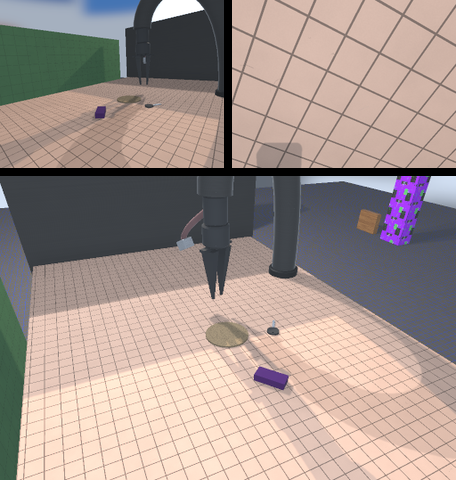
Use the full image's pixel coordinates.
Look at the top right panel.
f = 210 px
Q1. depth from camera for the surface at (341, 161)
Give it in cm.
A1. Around 17.6 centimeters.

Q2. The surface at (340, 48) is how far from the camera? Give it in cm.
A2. Somewhere near 14.0 centimeters.

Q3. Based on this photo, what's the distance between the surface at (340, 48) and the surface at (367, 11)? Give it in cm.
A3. Straight line: 2.7 centimeters.

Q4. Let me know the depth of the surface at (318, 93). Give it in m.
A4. About 0.150 meters.

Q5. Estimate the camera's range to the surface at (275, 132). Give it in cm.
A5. Roughly 15.7 centimeters from the viewpoint.

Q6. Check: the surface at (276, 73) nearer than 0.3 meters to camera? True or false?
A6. True.

